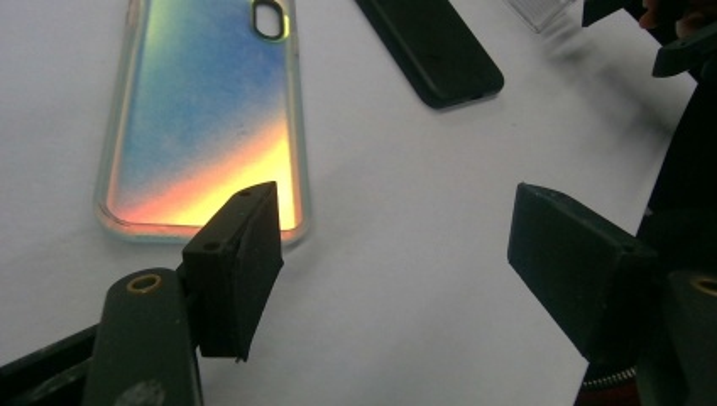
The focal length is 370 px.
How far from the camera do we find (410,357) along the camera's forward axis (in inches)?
5.92

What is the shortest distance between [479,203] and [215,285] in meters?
0.166

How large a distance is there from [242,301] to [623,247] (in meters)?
0.074

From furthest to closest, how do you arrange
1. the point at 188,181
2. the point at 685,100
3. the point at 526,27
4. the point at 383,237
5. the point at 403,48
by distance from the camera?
the point at 685,100 → the point at 526,27 → the point at 403,48 → the point at 383,237 → the point at 188,181

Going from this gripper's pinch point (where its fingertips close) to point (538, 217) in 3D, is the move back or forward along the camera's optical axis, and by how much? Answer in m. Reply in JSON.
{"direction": "back", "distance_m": 0.021}

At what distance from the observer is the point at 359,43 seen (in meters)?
0.221

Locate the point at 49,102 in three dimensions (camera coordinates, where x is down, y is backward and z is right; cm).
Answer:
(-3.7, -13.5, -11.4)

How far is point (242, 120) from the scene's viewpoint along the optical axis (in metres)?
0.165

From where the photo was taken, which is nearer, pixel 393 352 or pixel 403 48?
pixel 393 352

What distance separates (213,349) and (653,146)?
15.74 inches

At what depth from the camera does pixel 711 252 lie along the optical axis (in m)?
0.278

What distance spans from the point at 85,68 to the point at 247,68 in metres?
0.065

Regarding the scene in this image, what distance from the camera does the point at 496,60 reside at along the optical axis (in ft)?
0.918

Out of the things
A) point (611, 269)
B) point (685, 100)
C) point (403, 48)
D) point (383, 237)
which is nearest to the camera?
point (611, 269)

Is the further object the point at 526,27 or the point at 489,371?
the point at 526,27

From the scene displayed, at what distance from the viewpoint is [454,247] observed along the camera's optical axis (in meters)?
0.184

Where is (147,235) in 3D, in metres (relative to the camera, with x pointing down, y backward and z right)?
(0.012, -0.129, -0.074)

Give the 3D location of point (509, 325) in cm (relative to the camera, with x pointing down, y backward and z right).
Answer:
(6.0, -17.8, 7.4)

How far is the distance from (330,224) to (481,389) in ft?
0.317

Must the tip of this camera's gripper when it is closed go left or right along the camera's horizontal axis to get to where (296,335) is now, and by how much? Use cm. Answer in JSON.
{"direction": "left", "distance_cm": 3.3}

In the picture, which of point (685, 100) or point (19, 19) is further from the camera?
point (685, 100)

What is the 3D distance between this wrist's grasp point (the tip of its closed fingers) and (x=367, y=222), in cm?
5.9

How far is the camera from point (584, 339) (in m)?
0.075

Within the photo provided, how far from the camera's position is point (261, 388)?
12.4 centimetres

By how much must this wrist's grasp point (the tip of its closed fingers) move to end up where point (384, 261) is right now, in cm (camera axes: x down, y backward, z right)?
(2.4, -5.3, 0.2)

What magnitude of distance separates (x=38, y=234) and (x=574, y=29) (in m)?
0.445

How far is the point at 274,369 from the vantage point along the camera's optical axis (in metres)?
0.128
